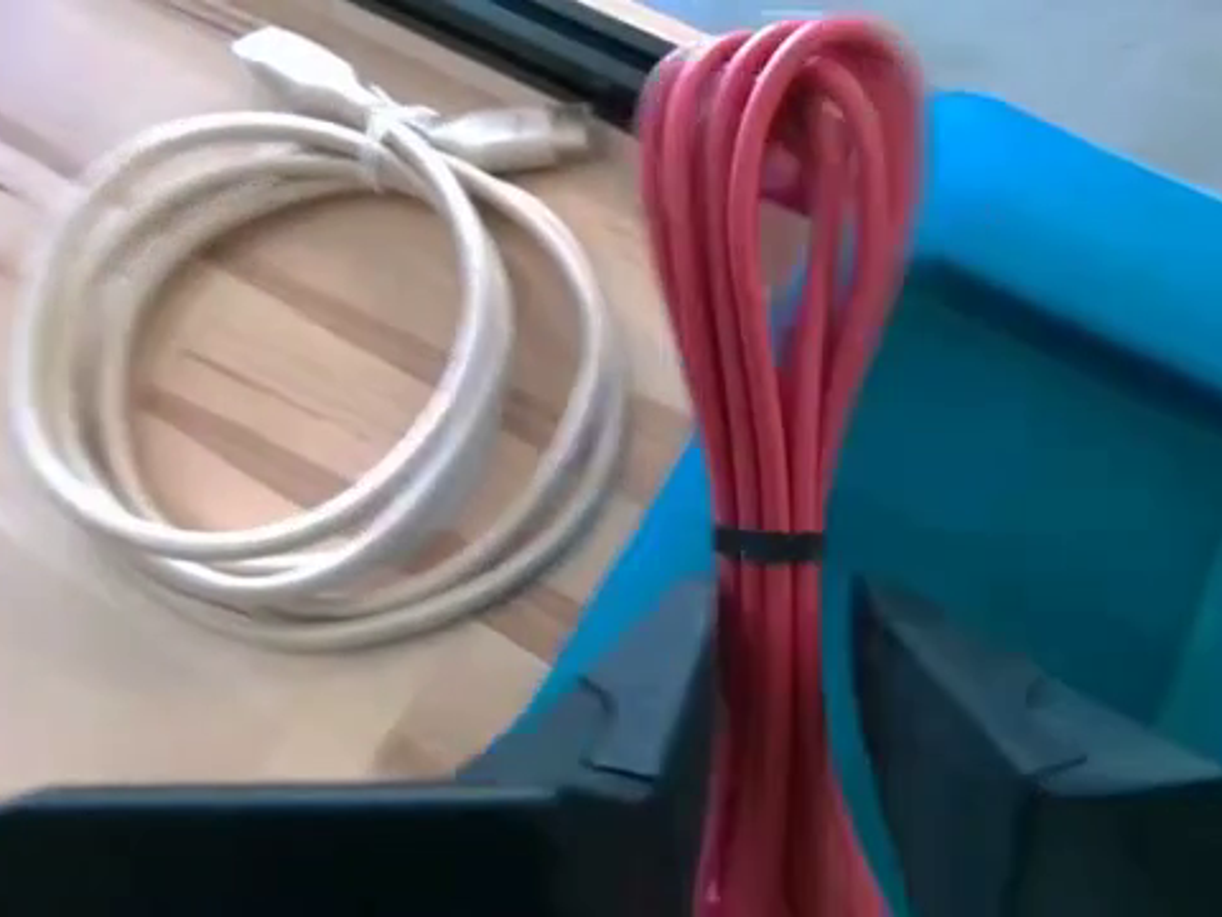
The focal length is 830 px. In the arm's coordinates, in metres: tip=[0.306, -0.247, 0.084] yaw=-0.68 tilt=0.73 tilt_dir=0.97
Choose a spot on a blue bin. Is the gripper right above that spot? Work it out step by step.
Blue bin: pixel (1172, 457)
Spot straight below the gripper: (796, 601)
Error right in the image ≈ 0.098 m
Error up in the image ≈ 0.055 m
Image right, in the arm's axes = (cos(yaw), sin(yaw)) = (cos(-0.68), sin(-0.68)) = (0.778, -0.629)
Image up, in the arm's axes = (-sin(yaw), cos(yaw)) = (0.629, 0.778)
Move = error right × image right + error up × image up = 0.098 × (0.778, -0.629) + 0.055 × (0.629, 0.778) = (0.111, -0.019) m
Goal = tip + move = (0.306, -0.247) + (0.111, -0.019) = (0.417, -0.266) m
Length of the move = √(0.111² + (-0.019)²) = 0.113 m
Lined up (within 0.02 m)? 0.113 ≥ 0.02, so no
